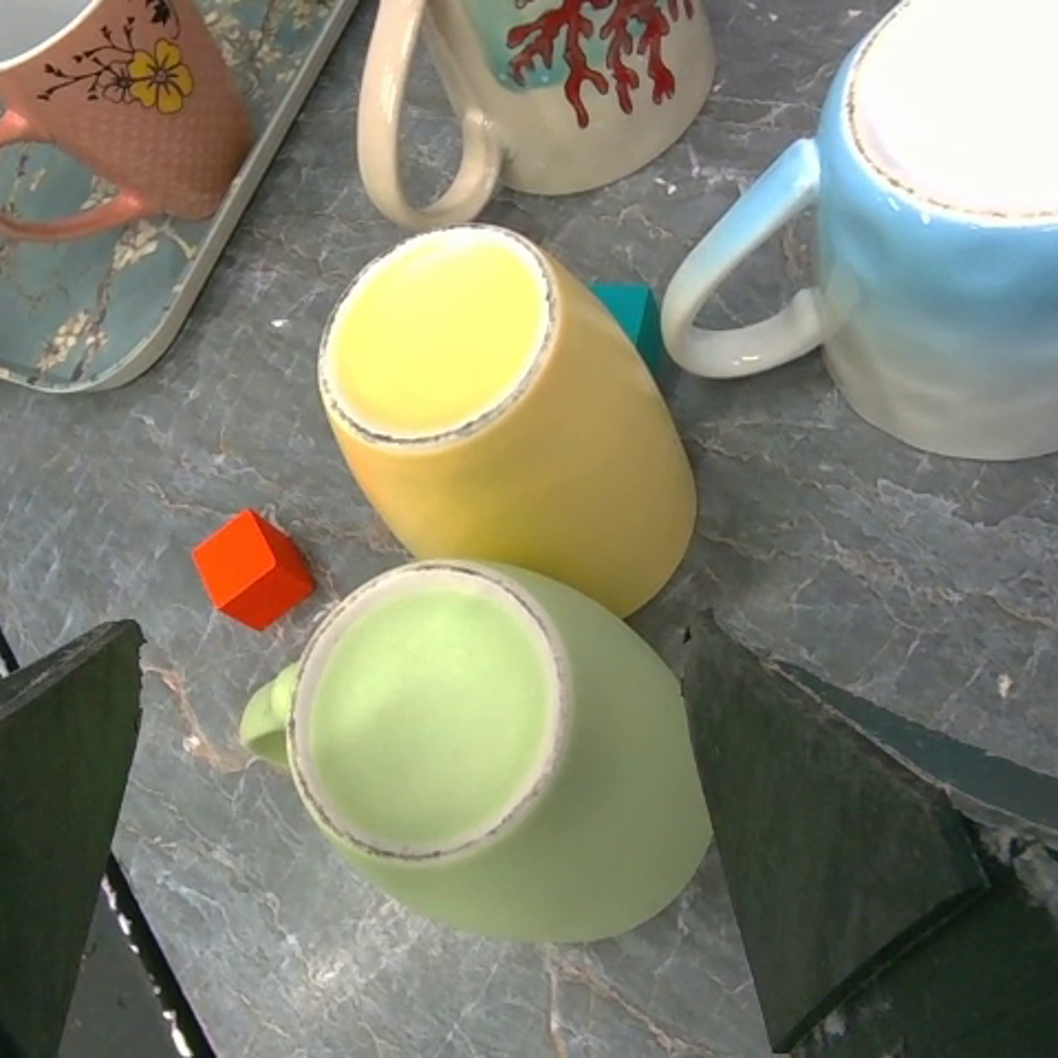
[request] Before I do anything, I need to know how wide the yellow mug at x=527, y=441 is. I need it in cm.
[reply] 7.0 centimeters
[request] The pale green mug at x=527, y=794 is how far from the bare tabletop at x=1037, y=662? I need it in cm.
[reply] 14.6 centimeters
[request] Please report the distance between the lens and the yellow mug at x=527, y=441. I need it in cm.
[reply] 19.8 centimeters
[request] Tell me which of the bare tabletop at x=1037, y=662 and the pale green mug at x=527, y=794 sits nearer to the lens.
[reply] the pale green mug
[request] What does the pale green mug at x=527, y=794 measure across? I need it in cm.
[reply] 6.9 centimeters
